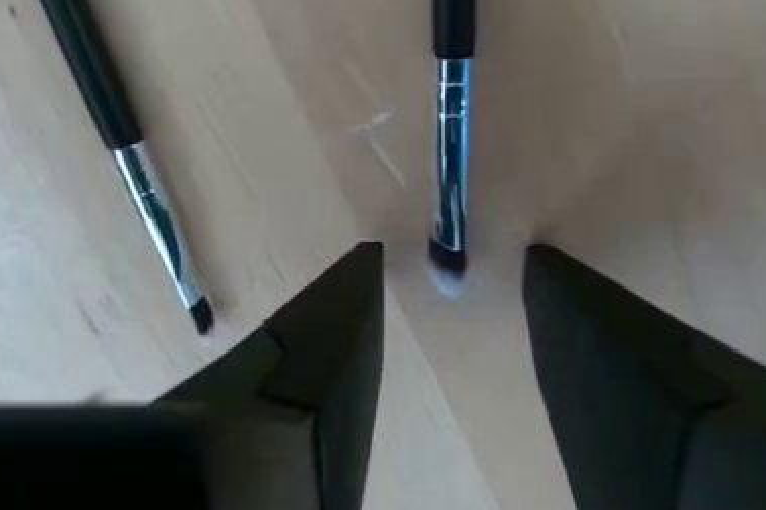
fingers-to-brush located at <452, 23> vertical offset, gripper frame	up 1.7 inches
the brush located at <452, 23> depth from viewpoint	3.3 inches
